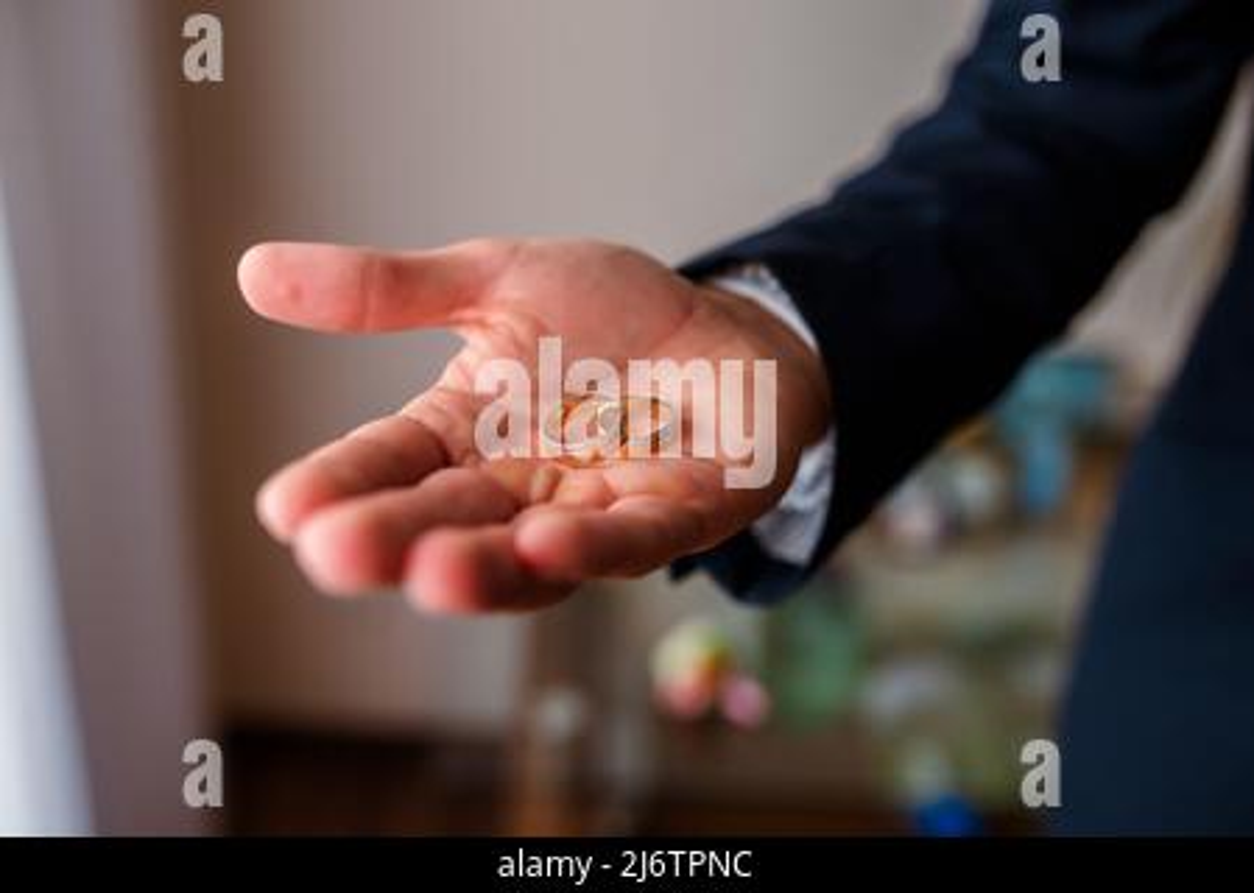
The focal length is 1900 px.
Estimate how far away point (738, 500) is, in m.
0.543
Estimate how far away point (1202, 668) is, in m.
0.681
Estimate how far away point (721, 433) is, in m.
0.555
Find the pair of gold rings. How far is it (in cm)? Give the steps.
Location: (610, 425)
Edge pixels: (543, 431), (674, 422)
Size in the image = √((674 − 543)² + (431 − 422)²) = 131 px
Actual size ≈ 3.8 cm
Depth = focal length × actual size ÷ size in the image = 1900 × 3.8 ÷ 131 = 55.1 cm
